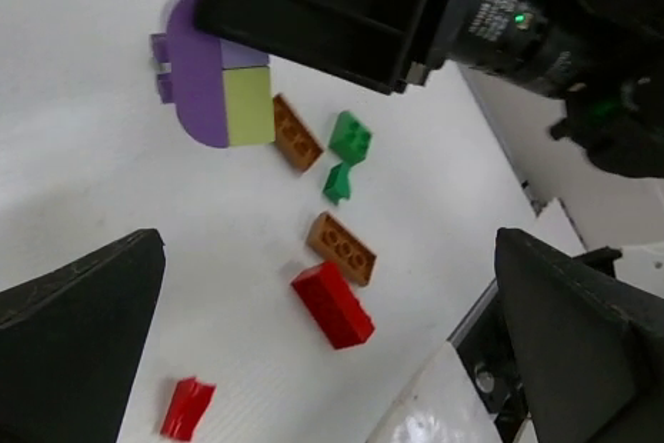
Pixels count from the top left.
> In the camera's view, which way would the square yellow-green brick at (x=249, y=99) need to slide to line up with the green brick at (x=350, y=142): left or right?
right
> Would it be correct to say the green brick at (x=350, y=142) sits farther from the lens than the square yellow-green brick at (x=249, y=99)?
yes
